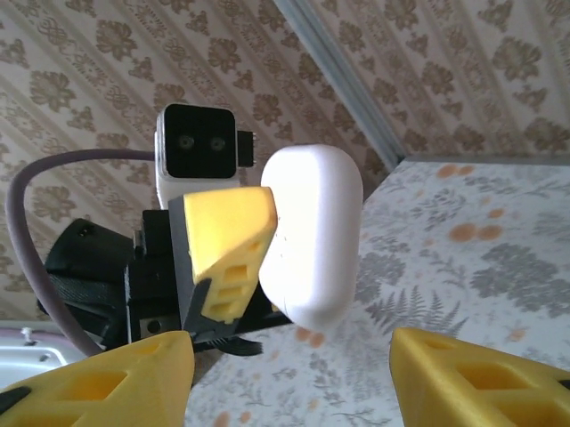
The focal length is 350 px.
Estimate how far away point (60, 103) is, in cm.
60.0
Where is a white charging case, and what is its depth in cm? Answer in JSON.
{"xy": [309, 267], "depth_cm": 10.5}
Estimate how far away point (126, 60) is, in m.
0.629
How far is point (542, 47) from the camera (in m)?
0.449
